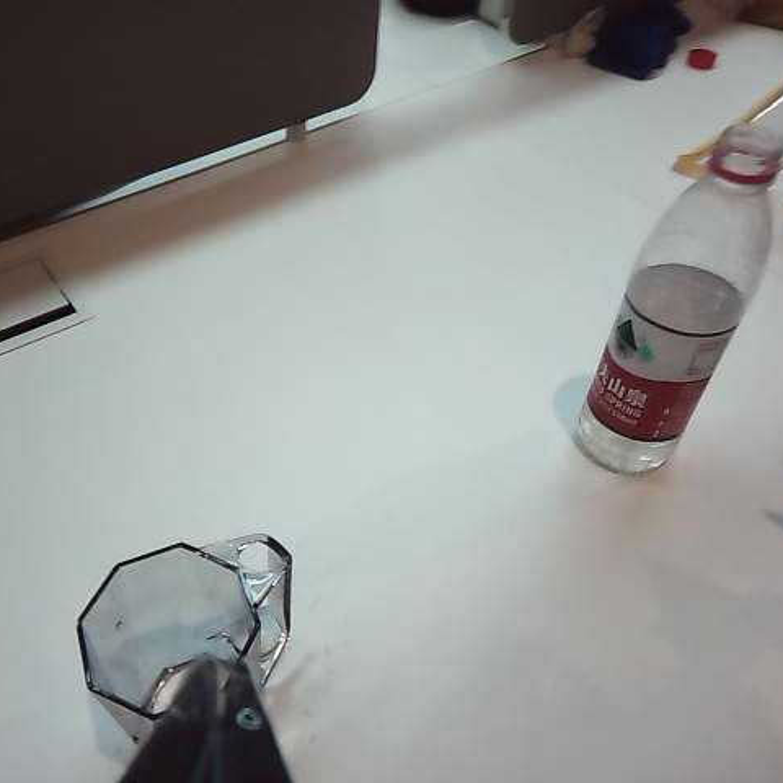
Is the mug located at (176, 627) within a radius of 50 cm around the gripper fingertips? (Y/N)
Y
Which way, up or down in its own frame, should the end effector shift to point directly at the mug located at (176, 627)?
down
